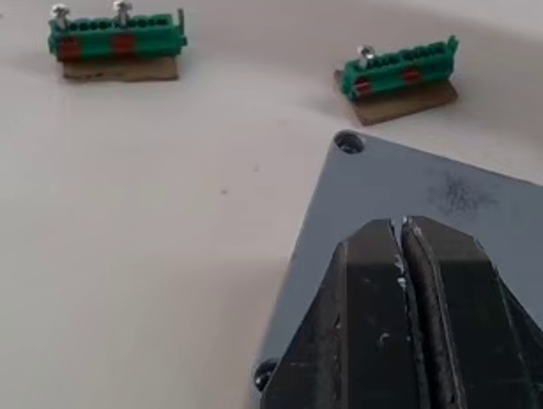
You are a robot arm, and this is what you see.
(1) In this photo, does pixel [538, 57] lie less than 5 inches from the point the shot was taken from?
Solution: nope
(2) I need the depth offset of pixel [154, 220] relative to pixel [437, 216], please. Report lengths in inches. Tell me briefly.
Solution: Estimated 2.3 inches.
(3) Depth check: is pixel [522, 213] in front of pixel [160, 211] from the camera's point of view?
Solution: yep
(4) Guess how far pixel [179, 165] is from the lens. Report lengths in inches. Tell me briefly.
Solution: Depth: 9.4 inches.
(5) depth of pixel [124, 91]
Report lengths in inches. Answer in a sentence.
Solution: The depth is 10.1 inches.
